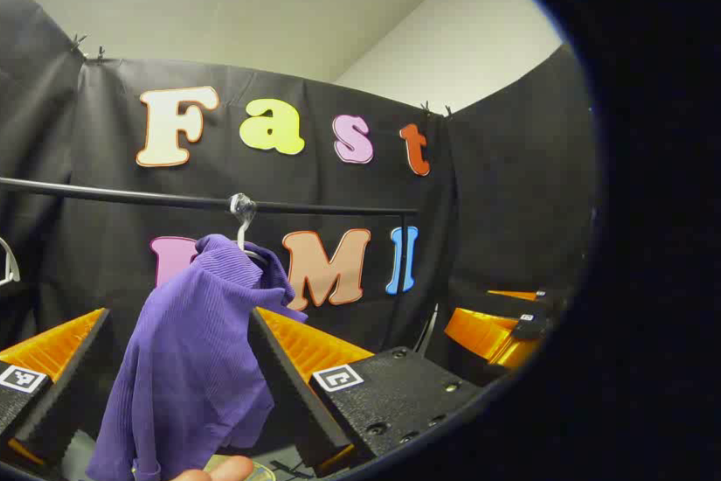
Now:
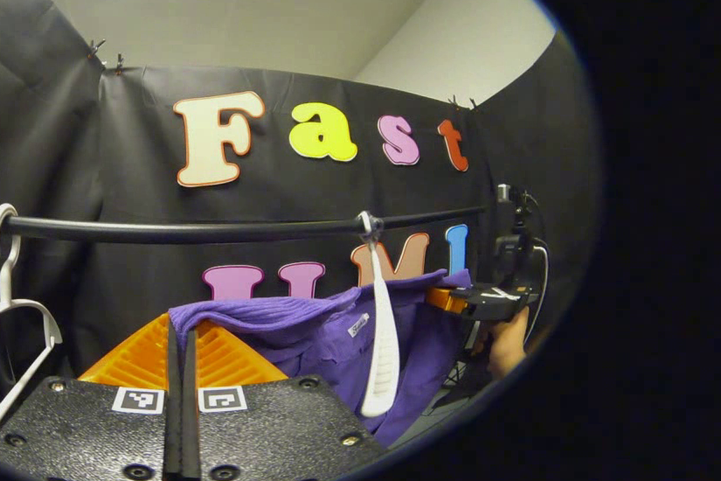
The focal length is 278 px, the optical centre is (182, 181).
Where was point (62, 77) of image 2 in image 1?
[45, 69]
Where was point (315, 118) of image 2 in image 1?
[268, 113]
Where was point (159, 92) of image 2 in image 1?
[131, 82]
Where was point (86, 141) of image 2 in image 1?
[61, 124]
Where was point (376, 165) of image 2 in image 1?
[324, 161]
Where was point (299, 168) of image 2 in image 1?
[246, 157]
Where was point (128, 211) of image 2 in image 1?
[91, 183]
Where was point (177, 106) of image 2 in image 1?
[143, 96]
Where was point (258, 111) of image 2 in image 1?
[212, 104]
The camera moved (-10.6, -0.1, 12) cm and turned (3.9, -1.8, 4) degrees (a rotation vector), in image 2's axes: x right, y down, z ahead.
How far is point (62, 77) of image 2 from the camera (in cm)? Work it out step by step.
Same point in image 1: (45, 69)
Lens distortion: too large to triangulate
Estimated depth: about 61.2 cm
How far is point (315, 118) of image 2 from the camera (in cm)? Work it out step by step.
Same point in image 1: (268, 113)
Lens distortion: too large to triangulate
Estimated depth: about 77.6 cm
